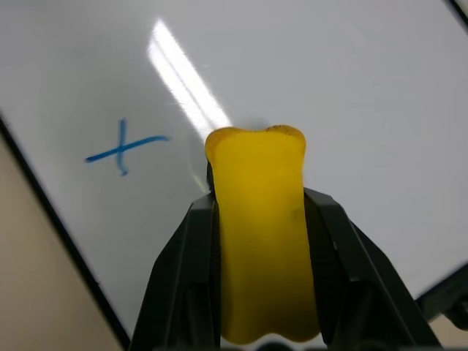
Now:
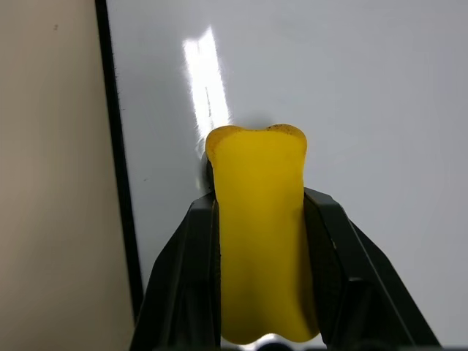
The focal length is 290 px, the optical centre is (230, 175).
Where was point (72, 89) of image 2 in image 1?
out of view
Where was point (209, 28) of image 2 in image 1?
out of view
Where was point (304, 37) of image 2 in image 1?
out of view
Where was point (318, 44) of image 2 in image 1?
out of view
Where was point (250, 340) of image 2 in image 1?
on the gripper
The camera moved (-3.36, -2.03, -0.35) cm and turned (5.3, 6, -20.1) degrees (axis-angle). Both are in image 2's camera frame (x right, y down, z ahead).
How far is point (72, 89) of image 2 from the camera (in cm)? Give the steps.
Match in image 1: out of view, so can't triangulate
Depth ≈ 12.1 cm
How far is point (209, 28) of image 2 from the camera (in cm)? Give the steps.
Match in image 1: out of view, so can't triangulate
Depth ≈ 13.1 cm
